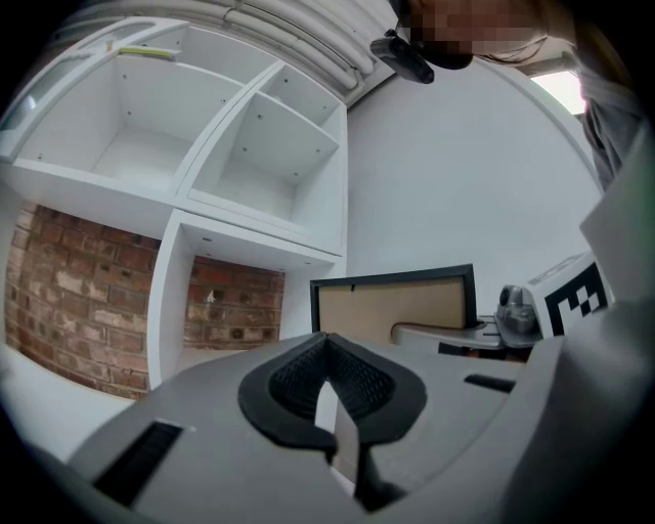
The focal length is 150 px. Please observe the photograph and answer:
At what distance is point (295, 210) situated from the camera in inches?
19.71

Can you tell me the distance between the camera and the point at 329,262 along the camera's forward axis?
290 millimetres

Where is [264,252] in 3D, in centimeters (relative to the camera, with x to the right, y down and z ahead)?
(-10.4, -1.4, 24.9)

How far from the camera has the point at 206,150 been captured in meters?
0.16

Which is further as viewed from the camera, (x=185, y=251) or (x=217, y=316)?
(x=217, y=316)

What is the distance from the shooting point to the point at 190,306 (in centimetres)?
34.5

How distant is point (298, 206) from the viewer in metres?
0.49

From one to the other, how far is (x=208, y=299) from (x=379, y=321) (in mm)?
458

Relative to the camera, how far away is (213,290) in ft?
1.29

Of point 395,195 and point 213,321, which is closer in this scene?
point 213,321

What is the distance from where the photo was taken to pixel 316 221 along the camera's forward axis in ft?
1.27

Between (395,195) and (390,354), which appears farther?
(395,195)

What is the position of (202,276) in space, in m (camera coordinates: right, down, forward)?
(-0.362, 0.047, 0.378)

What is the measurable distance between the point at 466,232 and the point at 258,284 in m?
0.69

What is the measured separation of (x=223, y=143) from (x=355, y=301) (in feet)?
1.18

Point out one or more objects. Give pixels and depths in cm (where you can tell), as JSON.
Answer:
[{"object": "white shelf", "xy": [262, 168], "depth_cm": 45.6}, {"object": "brick wall", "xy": [61, 307]}]

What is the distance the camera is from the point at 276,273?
53.3 cm

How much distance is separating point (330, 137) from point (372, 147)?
61.1cm
